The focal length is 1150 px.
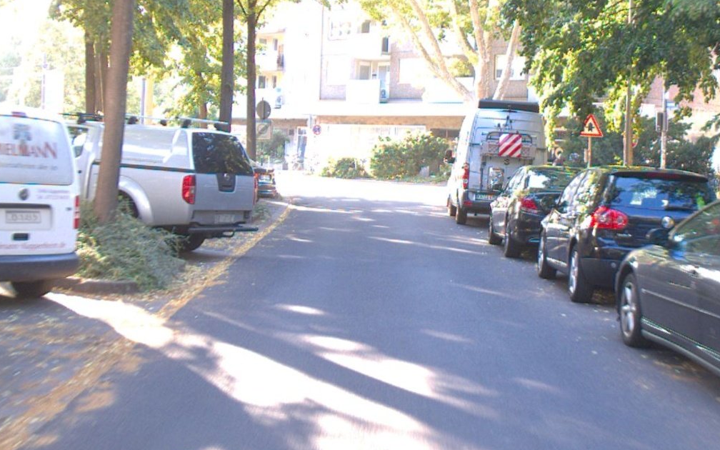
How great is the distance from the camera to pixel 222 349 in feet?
29.4

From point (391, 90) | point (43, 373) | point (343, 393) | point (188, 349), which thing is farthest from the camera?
point (391, 90)

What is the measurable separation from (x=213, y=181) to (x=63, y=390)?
8.86m

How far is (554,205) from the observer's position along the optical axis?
1459cm

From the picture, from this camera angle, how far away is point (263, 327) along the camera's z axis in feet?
33.4

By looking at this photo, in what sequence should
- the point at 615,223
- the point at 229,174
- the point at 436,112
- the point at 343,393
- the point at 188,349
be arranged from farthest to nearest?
1. the point at 436,112
2. the point at 229,174
3. the point at 615,223
4. the point at 188,349
5. the point at 343,393

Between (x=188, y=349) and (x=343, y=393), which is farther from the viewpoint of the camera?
(x=188, y=349)

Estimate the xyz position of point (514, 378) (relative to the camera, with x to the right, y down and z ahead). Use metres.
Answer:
(1.05, 0.99, 7.87)

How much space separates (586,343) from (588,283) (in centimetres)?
297

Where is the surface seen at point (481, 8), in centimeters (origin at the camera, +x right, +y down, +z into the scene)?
(572, -966, 5360)

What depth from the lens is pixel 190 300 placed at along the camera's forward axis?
11914mm

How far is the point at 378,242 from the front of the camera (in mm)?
20140

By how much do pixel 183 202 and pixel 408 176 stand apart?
140 ft

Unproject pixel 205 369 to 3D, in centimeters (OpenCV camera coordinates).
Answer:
(-107, 95, 814)

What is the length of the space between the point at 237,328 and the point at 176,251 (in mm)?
4664

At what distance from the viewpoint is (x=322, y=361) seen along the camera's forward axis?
8534 millimetres

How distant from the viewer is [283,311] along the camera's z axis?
11126 mm

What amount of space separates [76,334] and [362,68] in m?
64.8

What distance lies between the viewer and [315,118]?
75581mm

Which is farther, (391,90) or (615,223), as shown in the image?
(391,90)

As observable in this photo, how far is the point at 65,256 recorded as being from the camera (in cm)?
1088

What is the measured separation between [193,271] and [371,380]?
7338 mm
